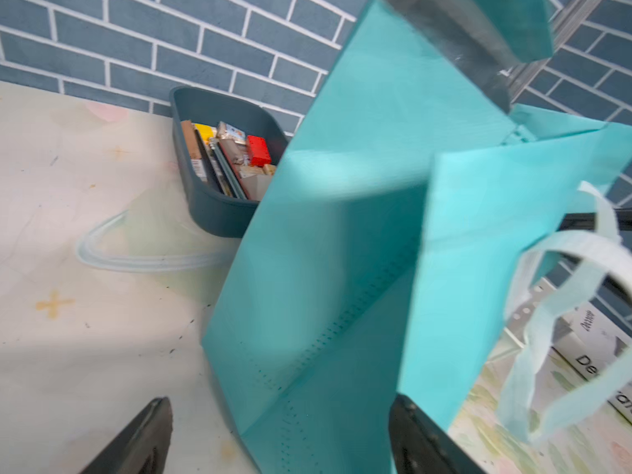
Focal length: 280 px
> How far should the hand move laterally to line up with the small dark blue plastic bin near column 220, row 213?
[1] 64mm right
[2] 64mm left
2
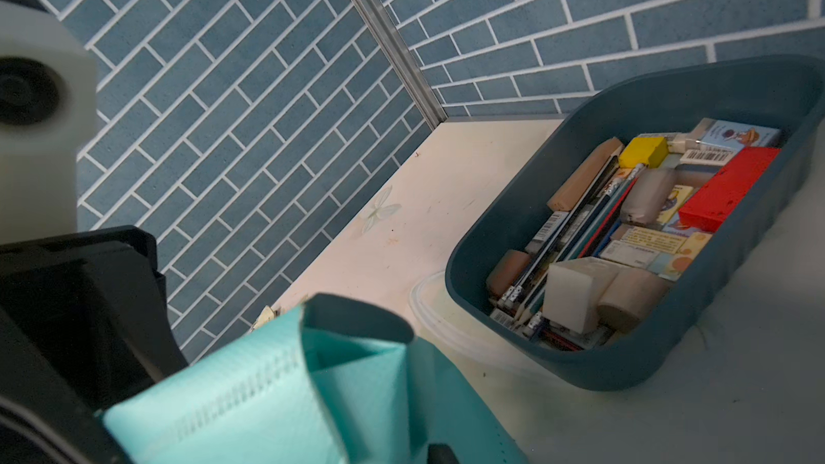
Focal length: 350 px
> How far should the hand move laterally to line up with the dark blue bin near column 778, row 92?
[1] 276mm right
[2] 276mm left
1
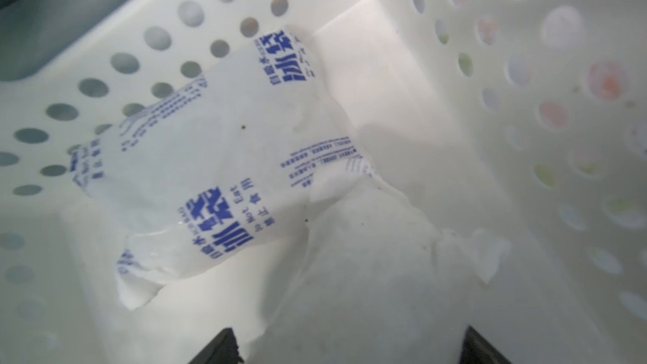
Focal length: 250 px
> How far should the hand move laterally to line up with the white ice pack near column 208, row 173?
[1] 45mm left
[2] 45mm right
1
